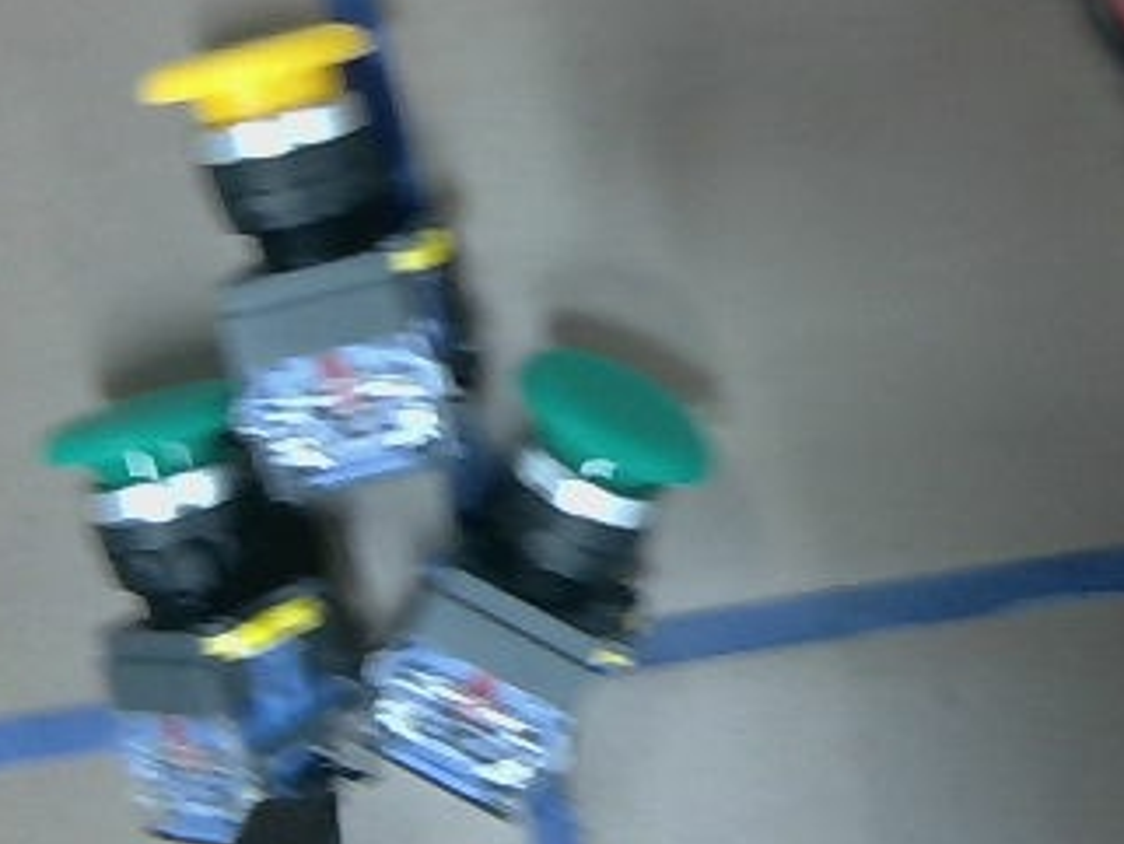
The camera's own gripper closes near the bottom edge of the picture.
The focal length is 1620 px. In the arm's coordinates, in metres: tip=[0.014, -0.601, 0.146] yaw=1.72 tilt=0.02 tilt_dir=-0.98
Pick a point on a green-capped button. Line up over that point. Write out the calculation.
Green-capped button: pixel (625, 436)
Spot straight below the gripper: (782, 443)
Offset right in the picture ≈ -0.028 m
Offset up in the picture ≈ 0.010 m
Picture right, in the arm's axes = (cos(yaw), sin(yaw)) = (cos(1.72), sin(1.72)) = (-0.149, 0.989)
Picture up, in the arm's axes = (-sin(yaw), cos(yaw)) = (-0.989, -0.149)
Move = offset right · picture right + offset up · picture up = -0.028 · (-0.149, 0.989) + 0.010 · (-0.989, -0.149) = (-0.006, -0.029) m
New position = tip + move = (0.014, -0.601) + (-0.006, -0.029) = (0.008, -0.630) m
Distance to move = √((-0.006)² + (-0.029)²) = 0.030 m
Lined up already (within 0.02 m)? 0.030 ≥ 0.02, so no
